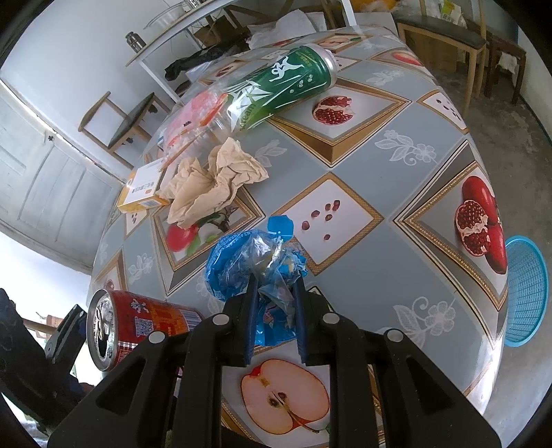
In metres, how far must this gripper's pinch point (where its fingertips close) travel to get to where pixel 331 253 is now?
0.05

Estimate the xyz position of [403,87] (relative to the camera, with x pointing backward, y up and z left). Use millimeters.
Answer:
(-186, 178, -164)

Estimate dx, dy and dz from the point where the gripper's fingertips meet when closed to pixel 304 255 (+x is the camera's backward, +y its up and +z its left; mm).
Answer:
(-32, 16, -22)

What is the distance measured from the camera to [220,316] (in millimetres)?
80

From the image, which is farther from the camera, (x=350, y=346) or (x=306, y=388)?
(x=306, y=388)

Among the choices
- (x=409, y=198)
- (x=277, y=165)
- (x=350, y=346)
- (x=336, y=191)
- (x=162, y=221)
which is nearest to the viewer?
(x=350, y=346)

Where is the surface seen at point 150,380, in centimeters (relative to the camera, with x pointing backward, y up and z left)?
(-4.3, -4.6, 3.7)

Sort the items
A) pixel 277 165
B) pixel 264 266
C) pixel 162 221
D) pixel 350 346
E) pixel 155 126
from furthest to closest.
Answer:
pixel 155 126, pixel 162 221, pixel 277 165, pixel 264 266, pixel 350 346

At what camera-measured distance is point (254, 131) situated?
0.25m

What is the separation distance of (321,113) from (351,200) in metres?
0.13

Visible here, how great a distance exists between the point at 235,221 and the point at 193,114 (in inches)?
4.87

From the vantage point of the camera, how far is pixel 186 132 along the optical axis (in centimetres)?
19.1

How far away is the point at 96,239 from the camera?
4.403 feet

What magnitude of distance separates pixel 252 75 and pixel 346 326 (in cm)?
26.0

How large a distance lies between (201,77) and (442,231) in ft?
2.28

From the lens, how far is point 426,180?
137 millimetres

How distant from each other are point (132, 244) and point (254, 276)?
25.0 cm

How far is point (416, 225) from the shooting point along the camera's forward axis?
129 mm

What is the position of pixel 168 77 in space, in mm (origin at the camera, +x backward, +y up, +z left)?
(-990, 969, 676)

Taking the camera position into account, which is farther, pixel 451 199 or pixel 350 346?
pixel 451 199

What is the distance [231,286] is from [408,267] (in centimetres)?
11.6

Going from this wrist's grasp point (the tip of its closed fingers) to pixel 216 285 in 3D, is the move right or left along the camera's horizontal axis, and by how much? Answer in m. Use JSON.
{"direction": "left", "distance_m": 0.035}

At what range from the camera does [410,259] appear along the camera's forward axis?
4.84 inches

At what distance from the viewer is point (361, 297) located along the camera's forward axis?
130 millimetres

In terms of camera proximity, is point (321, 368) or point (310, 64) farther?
point (310, 64)

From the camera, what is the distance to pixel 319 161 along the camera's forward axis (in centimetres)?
19.2

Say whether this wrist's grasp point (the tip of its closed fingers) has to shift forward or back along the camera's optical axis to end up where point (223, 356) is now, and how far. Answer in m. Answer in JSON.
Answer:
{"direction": "back", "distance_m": 0.064}
